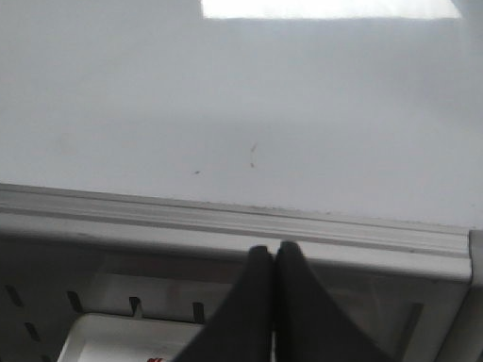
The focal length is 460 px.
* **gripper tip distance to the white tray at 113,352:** 9.4 in
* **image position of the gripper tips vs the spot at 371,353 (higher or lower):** higher
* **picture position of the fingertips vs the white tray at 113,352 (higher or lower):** higher
